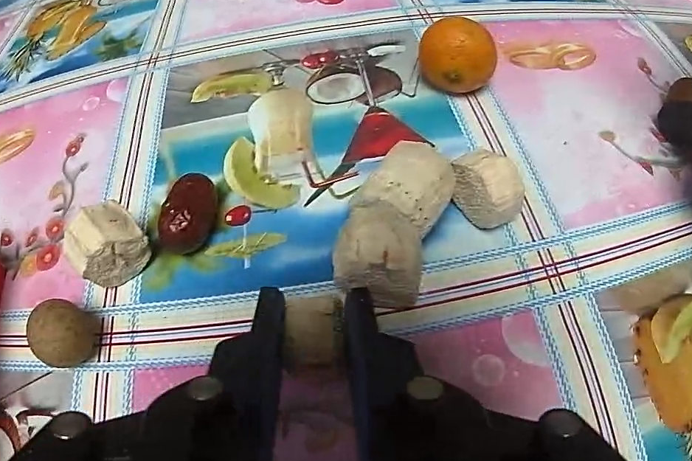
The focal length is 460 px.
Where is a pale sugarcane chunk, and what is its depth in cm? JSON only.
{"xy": [415, 178], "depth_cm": 12.9}
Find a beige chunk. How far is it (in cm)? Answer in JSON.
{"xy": [104, 245], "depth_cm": 12.5}
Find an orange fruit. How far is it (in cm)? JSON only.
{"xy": [457, 52], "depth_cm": 16.3}
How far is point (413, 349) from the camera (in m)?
0.092
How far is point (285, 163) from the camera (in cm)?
16.9
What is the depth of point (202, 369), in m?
0.122
